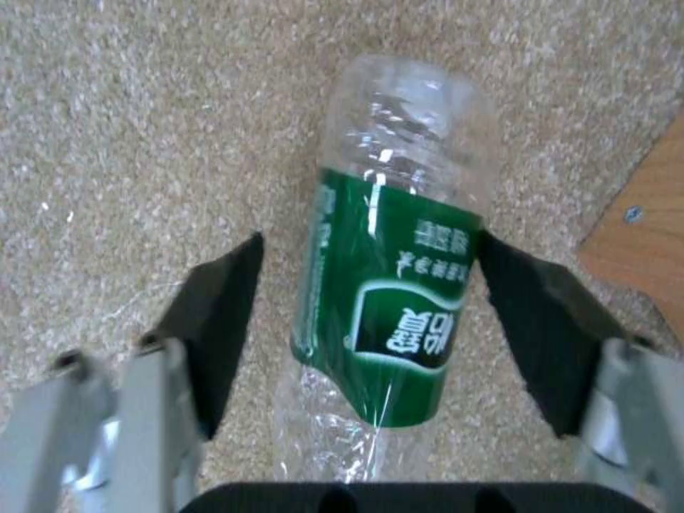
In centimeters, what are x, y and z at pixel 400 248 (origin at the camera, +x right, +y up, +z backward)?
(1.7, 0.2, -10.6)

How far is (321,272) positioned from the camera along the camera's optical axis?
0.361 feet

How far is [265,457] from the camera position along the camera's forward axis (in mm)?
175

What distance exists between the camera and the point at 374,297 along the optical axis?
0.349 ft

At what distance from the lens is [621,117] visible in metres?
0.169

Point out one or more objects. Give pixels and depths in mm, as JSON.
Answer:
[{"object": "green-labelled bottle", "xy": [388, 286], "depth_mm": 107}]

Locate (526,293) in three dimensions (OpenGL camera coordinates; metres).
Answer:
(0.055, -0.008, -0.104)

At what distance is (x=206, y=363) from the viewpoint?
0.263ft

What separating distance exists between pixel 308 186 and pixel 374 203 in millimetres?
65

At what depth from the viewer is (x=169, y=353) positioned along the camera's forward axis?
0.074m

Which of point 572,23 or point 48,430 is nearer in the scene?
point 48,430

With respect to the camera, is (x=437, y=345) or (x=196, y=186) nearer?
(x=437, y=345)

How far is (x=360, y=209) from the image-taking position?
10.3 cm

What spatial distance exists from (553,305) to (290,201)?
0.109 meters

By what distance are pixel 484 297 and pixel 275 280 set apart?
10.3 cm

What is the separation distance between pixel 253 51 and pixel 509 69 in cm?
11.8

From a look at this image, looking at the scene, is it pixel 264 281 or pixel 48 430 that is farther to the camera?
pixel 264 281

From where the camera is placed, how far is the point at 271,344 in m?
0.168
